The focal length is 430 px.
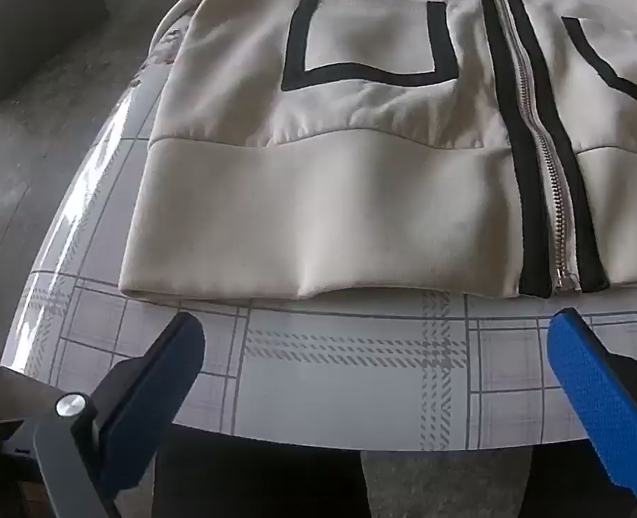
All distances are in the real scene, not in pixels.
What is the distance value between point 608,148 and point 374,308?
16.7cm

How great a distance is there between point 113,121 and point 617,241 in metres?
0.325

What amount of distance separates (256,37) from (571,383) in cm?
28.1

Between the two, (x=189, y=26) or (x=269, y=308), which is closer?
(x=269, y=308)

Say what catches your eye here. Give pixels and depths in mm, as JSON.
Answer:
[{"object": "beige jacket", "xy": [408, 114], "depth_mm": 219}, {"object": "bench", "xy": [373, 369], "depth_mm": 183}]

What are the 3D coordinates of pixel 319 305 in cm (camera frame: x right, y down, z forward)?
(0.0, 2.2, 19.9)

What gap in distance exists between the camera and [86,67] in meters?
1.112

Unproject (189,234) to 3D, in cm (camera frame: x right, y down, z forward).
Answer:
(-6.5, -1.1, 21.0)

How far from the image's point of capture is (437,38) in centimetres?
27.0

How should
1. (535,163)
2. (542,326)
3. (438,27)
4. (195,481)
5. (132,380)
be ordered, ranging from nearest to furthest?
1. (132,380)
2. (542,326)
3. (535,163)
4. (195,481)
5. (438,27)

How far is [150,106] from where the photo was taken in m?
0.268

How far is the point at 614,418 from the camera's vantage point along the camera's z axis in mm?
64

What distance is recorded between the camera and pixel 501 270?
186 millimetres

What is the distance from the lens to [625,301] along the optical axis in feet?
0.593

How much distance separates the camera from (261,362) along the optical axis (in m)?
0.189

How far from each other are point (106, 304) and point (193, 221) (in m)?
0.065

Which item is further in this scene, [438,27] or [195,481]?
[438,27]

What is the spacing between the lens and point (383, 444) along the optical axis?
0.169 metres
